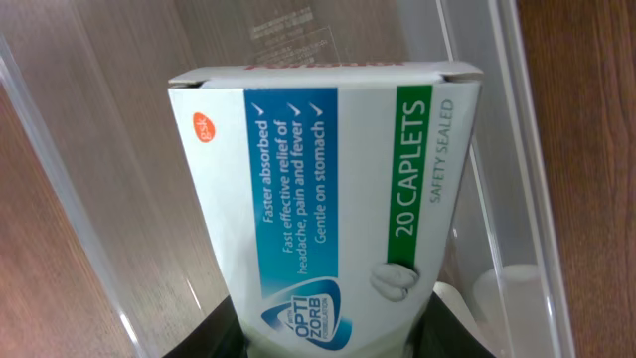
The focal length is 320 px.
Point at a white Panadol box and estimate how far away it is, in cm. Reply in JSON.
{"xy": [325, 144], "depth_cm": 5.5}
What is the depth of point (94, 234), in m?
0.222
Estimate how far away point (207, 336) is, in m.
0.062
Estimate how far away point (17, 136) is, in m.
0.213
